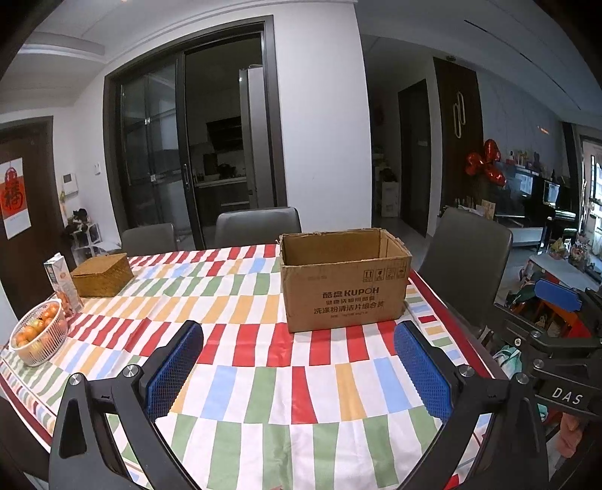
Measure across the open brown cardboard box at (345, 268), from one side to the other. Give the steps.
True size ≈ 20.7 cm
Opposite edges: (343, 230), (350, 326)
Size in the image = sqrt((350 - 343)^2 + (326 - 230)^2) = 96 px
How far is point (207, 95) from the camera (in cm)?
292.6
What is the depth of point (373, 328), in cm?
43.0
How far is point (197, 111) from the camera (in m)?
3.044
